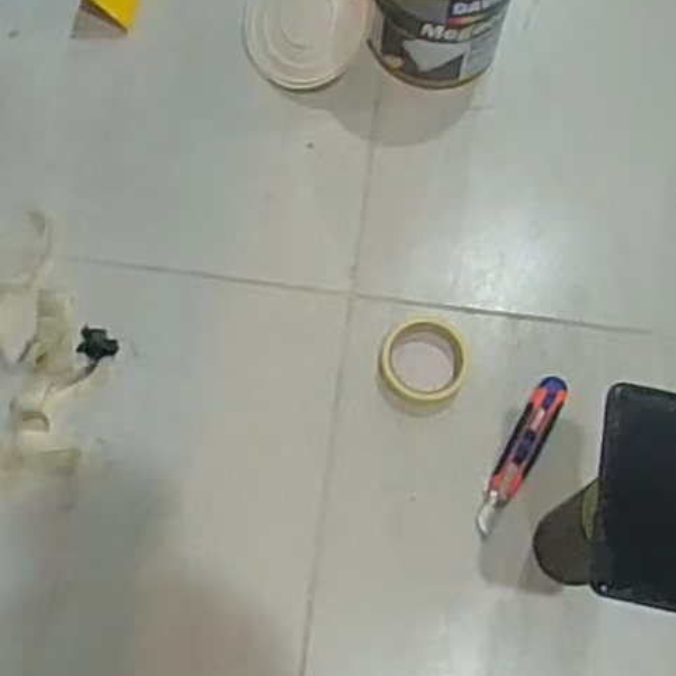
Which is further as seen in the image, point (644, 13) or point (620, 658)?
point (644, 13)

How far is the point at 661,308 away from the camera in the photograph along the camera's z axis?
1.04 metres

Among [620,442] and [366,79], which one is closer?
[620,442]

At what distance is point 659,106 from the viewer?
107.8 cm

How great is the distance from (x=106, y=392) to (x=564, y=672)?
21.85 inches

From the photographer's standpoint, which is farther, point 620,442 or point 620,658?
point 620,658

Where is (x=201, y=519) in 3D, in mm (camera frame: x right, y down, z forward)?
(-142, 188, 965)

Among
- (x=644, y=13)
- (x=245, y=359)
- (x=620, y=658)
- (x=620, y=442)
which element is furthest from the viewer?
(x=644, y=13)

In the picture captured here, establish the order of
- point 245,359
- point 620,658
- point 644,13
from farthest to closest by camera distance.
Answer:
point 644,13 → point 245,359 → point 620,658

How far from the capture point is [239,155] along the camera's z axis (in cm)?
106.2

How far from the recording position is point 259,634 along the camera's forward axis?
0.93m

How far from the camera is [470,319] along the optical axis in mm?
998

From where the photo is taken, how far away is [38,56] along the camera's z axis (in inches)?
44.68

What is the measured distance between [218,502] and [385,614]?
207mm

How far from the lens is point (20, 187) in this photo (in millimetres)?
1079

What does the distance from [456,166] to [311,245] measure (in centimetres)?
21.3

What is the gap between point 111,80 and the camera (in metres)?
1.12

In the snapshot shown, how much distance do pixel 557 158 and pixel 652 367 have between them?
272 millimetres

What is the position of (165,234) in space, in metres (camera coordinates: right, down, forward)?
(-0.196, -0.118, 1.039)

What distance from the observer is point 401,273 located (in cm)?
105.7

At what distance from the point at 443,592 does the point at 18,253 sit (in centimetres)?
59.7

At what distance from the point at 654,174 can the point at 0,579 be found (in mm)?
835

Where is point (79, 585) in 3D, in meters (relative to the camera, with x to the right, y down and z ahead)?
(-0.250, 0.239, 0.904)
